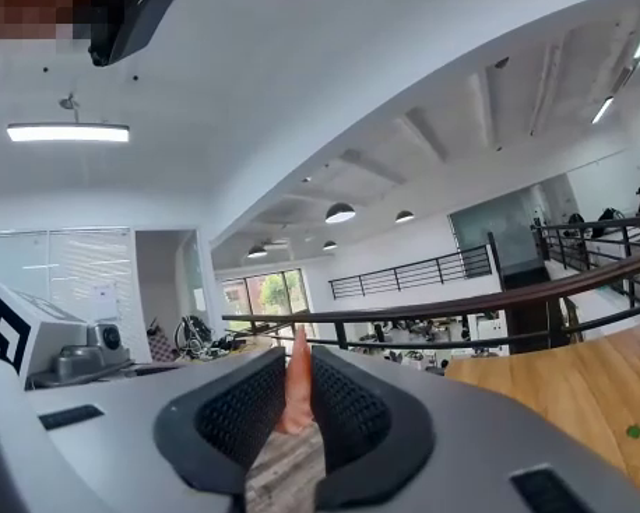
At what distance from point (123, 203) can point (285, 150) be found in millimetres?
2347

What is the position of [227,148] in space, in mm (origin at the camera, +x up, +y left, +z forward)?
(1396, 1185, 2371)

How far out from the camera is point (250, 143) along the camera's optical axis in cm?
200.9

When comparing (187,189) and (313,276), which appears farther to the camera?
(313,276)

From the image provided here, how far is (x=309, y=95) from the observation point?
1397 millimetres

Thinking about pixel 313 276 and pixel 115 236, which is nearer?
pixel 115 236

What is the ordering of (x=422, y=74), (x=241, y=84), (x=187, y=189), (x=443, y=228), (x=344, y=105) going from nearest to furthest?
(x=422, y=74) < (x=344, y=105) < (x=241, y=84) < (x=187, y=189) < (x=443, y=228)

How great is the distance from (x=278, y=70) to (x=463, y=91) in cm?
320.3

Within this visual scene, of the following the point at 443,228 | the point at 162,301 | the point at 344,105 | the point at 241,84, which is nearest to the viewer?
the point at 344,105

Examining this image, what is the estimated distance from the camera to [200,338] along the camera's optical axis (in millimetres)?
1675

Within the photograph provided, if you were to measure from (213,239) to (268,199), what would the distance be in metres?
1.349

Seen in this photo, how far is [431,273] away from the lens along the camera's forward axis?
19.504ft

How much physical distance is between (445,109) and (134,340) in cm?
605.8

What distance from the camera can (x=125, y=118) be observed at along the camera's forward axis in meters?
1.634

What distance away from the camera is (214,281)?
9.112 ft

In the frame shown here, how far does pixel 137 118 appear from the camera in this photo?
1.725 meters

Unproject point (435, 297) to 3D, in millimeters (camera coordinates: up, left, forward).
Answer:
(-1203, -3398, 5850)

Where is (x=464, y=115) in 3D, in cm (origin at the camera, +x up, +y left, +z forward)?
(273.9, -294.1, 329.7)

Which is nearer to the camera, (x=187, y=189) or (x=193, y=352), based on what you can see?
(x=193, y=352)

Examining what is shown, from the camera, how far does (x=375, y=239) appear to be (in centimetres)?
698.2

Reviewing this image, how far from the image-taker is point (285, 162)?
1628mm

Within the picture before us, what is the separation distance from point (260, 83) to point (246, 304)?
6.058m

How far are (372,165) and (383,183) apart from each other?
976 mm
